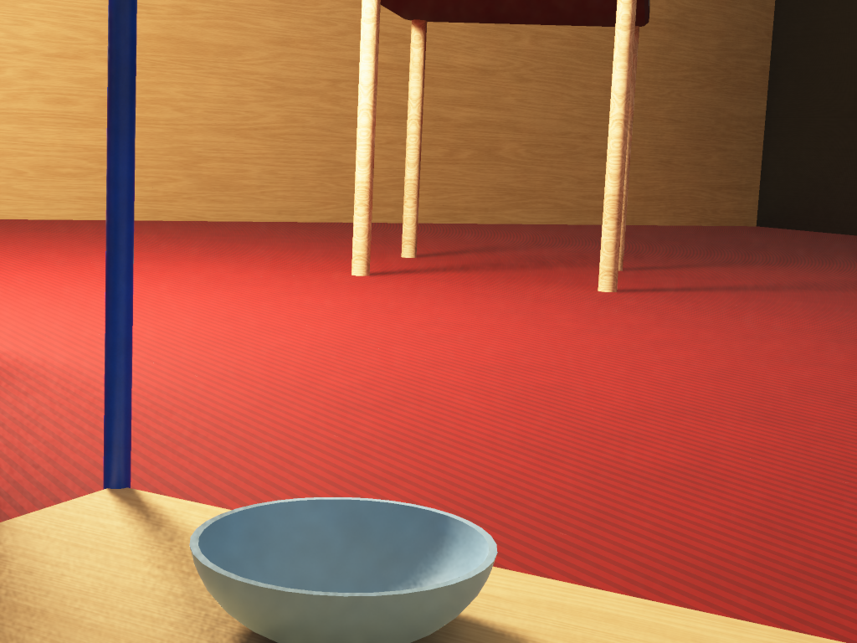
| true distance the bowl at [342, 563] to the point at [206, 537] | 6.2 centimeters |
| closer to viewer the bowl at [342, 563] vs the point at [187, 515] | the bowl at [342, 563] |
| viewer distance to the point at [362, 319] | 136.0 centimeters |
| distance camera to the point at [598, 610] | 46.3 centimeters |
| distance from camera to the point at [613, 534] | 61.0 centimeters |
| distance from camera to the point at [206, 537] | 43.6 centimeters |
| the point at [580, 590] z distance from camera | 48.4 centimeters |
